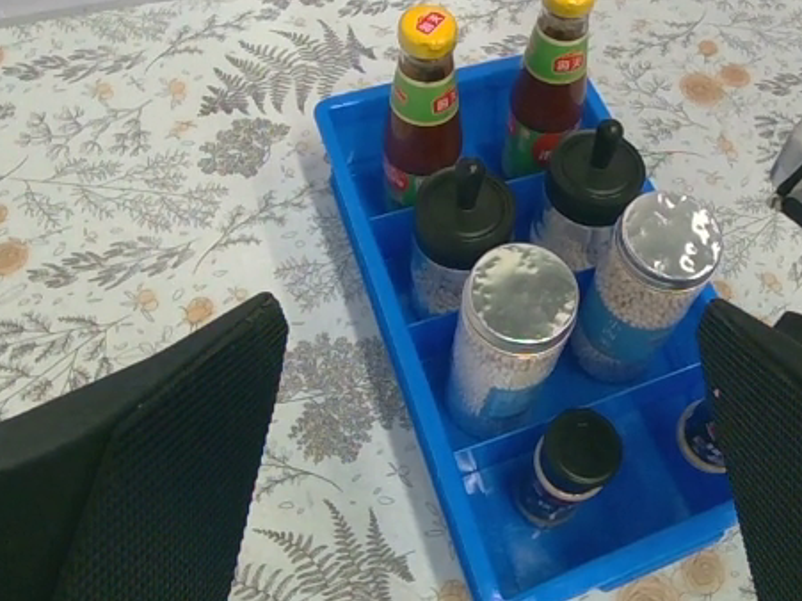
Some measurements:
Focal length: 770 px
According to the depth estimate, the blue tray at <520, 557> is 453 mm from the camera.
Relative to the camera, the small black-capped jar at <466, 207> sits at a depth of 448 mm.
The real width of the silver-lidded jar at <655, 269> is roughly 55 mm.
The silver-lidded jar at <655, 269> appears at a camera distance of 399 mm.
